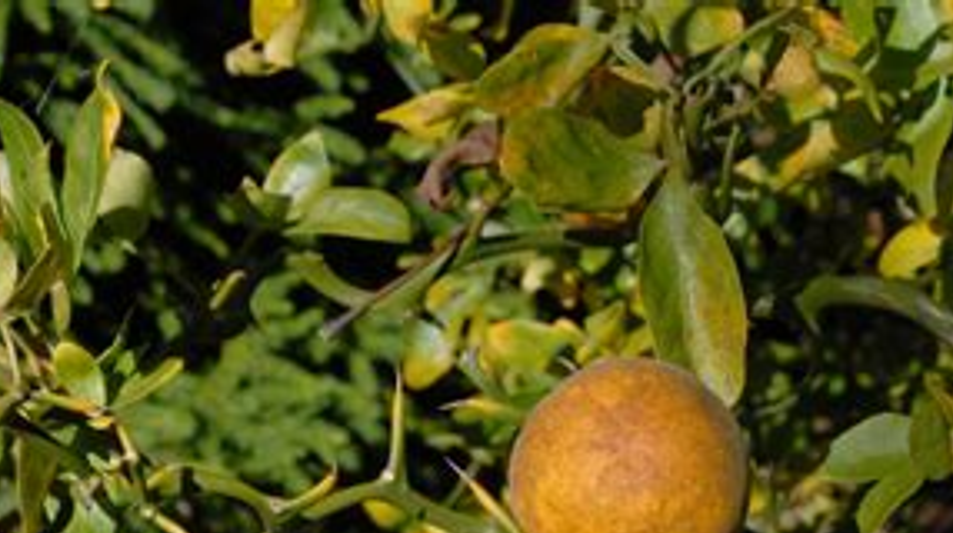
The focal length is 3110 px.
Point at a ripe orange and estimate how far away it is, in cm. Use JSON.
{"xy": [631, 481], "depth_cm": 50.2}
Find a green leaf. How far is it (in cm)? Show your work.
Pixel: (694, 291)
Endpoints: (668, 174), (728, 404)
Size in the image = √((728 − 668)² + (404 − 174)²) = 238 px
Physical size ≈ 4.0 cm
Distance from the camera = focal length × physical size ÷ size in the image = 3110 × 4.0 ÷ 238 = 52.3 cm
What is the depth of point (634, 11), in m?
0.572
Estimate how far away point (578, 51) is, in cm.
54.7
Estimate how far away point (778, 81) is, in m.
0.595
